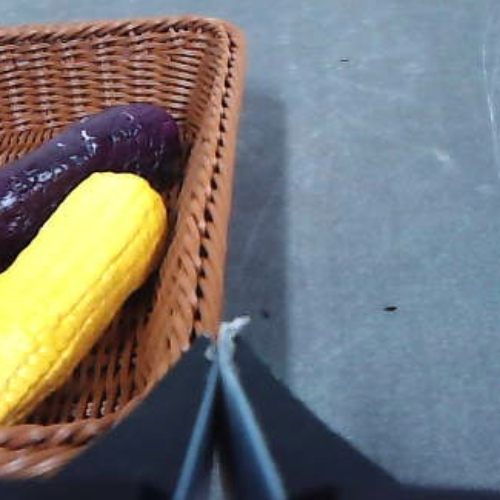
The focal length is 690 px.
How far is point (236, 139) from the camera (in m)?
0.30
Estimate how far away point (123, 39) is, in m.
0.39
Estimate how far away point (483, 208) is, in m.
0.34
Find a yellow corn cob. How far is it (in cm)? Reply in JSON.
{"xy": [28, 328], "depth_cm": 23.2}
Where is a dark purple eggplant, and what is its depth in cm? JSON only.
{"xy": [131, 139], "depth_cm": 33.1}
